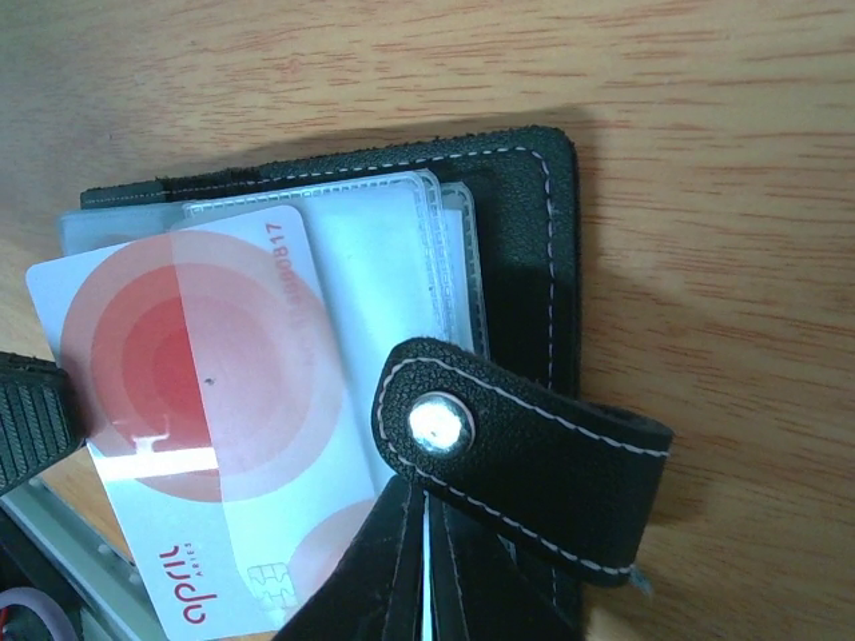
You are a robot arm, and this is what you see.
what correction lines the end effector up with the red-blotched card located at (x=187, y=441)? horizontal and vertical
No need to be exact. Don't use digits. left forty-seven millimetres; up five millimetres
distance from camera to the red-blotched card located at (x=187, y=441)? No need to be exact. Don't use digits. one hundred three millimetres
